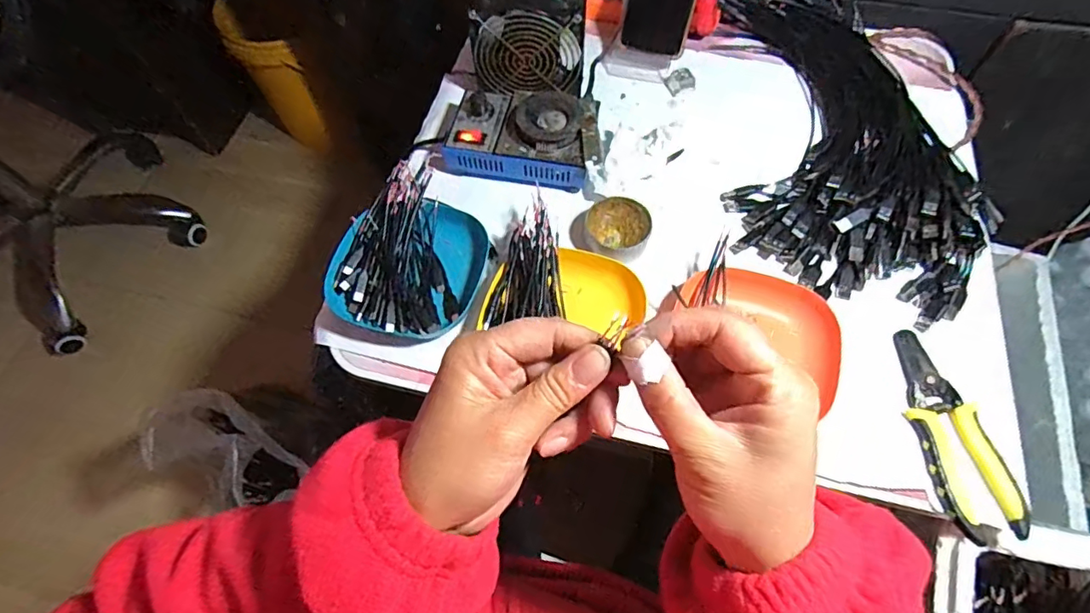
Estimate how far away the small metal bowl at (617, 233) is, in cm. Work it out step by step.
Opposite edges: (582, 229), (652, 229)
True size ≈ 6.9 cm
Size in pixels = 652 - 582 = 70 px
Focal length ≈ 540 px
Depth = focal length * true size / size in pixels = 540 * 6.9 / 70 = 53.2 cm
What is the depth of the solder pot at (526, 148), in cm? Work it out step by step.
Opposite edges: (442, 125), (600, 149)
True size ≈ 16.7 cm
Size in pixels = sqrt((600 - 442)^2 + (149 - 125)^2) = 160 px
Depth = focal length * true size / size in pixels = 540 * 16.7 / 160 = 56.4 cm
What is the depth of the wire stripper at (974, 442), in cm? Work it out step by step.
Opposite edges: (902, 330), (1019, 540)
True size ≈ 19.6 cm
Size in pixels = sqrt((1019 - 902)^2 + (540 - 330)^2) = 240 px
Depth = focal length * true size / size in pixels = 540 * 19.6 / 240 = 44.1 cm
